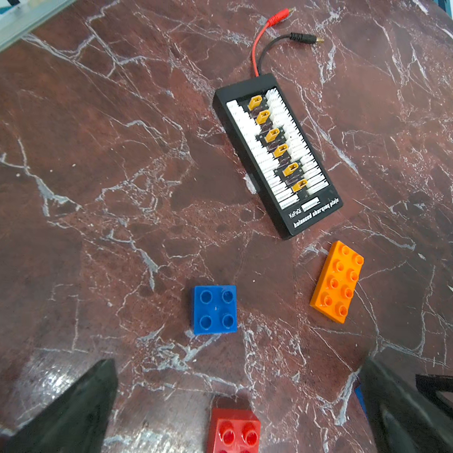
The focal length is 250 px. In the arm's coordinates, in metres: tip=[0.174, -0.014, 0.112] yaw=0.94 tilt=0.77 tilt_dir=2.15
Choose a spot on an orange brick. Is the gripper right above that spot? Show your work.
Orange brick: pixel (332, 293)
Going straight down, the gripper lands at: (195, 334)
Gap right in the image ~ 0.122 m
Gap up in the image ~ 0.025 m
Image right, in the arm's axes = (cos(yaw), sin(yaw)) = (cos(0.94), sin(0.94)) = (0.590, 0.808)
Image up, in the arm's axes = (-sin(yaw), cos(yaw)) = (-0.808, 0.590)
Move = gap right * image right + gap up * image up = 0.122 * (0.590, 0.808) + 0.025 * (-0.808, 0.590) = (0.052, 0.113) m
Target = tip + move = (0.174, -0.014) + (0.052, 0.113) = (0.226, 0.099) m
Distance to move = sqrt(0.052**2 + 0.113**2) = 0.124 m
Lined up (within 0.02 m)? 0.124 >= 0.02, so no
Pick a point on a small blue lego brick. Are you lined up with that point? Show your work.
Small blue lego brick: pixel (214, 299)
Going straight down, the gripper lands at: (195, 334)
Gap right in the image ~ 0.013 m
Gap up in the image ~ 0.022 m
Image right, in the arm's axes = (cos(yaw), sin(yaw)) = (cos(0.94), sin(0.94)) = (0.590, 0.808)
Image up, in the arm's axes = (-sin(yaw), cos(yaw)) = (-0.808, 0.590)
Move = gap right * image right + gap up * image up = 0.013 * (0.590, 0.808) + 0.022 * (-0.808, 0.590) = (-0.010, 0.023) m
Target = tip + move = (0.174, -0.014) + (-0.010, 0.023) = (0.164, 0.009) m
Distance to move = sqrt((-0.010)**2 + 0.023**2) = 0.025 m
Lined up (within 0.02 m)? 0.025 >= 0.02, so no
